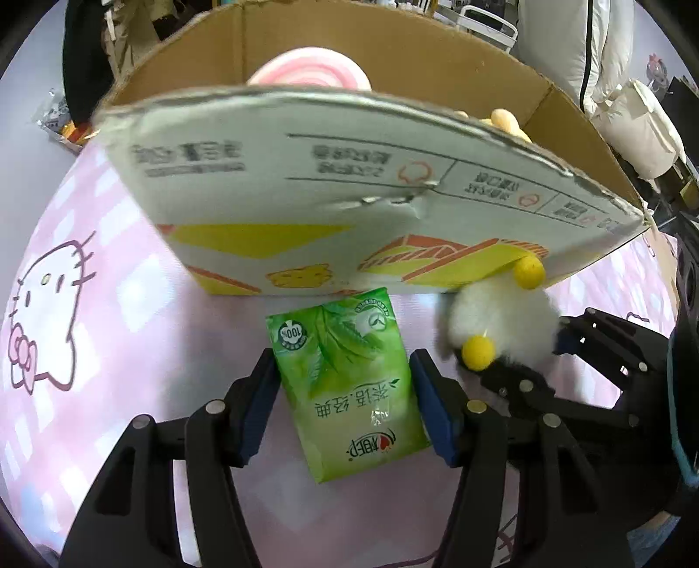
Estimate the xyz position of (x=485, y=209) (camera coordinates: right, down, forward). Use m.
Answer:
(0.041, -0.022, 0.069)

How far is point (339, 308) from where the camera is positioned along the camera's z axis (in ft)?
0.347

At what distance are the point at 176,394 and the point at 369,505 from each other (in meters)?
0.112

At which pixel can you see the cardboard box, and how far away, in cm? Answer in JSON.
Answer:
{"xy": [350, 196], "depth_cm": 6.3}

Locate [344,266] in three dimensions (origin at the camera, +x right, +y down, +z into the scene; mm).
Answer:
(-1, -7, 103)

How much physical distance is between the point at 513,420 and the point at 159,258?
18.7 centimetres

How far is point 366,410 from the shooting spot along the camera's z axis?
9.4 centimetres

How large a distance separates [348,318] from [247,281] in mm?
46

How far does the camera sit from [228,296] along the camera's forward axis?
12.9cm

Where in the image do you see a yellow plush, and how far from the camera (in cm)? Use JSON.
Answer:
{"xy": [506, 125], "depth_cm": 10.4}

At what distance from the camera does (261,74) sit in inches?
3.85

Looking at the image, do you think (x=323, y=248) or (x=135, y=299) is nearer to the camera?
(x=323, y=248)

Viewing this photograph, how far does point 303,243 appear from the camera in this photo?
8.4 cm

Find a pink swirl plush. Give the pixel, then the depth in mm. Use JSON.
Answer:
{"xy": [310, 74], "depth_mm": 101}

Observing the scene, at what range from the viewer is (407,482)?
0.110 metres

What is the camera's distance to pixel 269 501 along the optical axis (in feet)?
0.315

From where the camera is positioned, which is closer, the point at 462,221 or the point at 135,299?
the point at 462,221

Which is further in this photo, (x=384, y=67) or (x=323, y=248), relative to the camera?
(x=384, y=67)

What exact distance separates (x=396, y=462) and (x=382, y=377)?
58 millimetres

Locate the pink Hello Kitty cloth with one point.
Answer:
[87,306]

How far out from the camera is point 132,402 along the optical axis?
0.326ft

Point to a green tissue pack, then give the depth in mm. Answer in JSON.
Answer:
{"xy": [350, 385], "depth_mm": 96}
